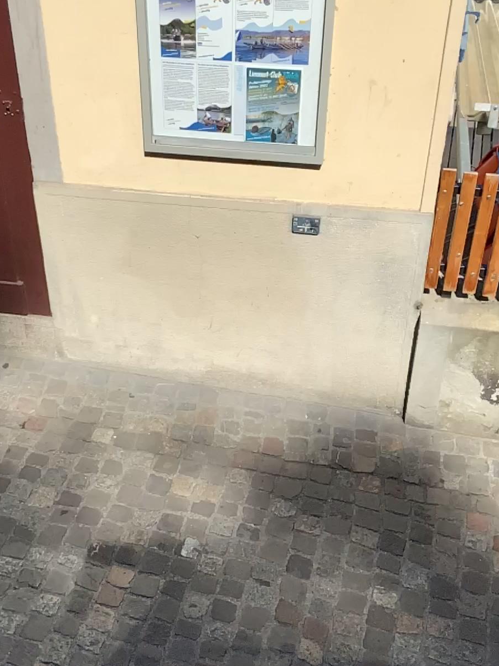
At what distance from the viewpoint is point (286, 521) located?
3.58 m

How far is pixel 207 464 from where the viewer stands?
150 inches

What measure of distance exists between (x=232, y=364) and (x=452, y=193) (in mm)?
1235

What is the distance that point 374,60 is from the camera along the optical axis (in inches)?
124

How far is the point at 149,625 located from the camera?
3.14 meters

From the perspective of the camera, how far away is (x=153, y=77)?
3307mm

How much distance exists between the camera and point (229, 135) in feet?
11.2

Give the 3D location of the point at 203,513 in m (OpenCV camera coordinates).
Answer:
(-0.19, 0.73, 3.58)

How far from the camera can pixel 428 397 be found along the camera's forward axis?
12.8ft

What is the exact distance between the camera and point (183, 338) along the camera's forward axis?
400 centimetres

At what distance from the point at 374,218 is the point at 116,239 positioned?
1.09 meters

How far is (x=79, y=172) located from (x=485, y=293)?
1.74m

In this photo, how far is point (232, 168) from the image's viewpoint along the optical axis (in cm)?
348

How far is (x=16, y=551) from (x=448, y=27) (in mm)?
2467

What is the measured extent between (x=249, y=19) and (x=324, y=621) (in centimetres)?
217

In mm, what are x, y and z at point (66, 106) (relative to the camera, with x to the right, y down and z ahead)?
(-718, -890, 3435)

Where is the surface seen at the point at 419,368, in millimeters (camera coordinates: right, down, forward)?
(729, 151, 3828)

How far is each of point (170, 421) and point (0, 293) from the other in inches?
38.7
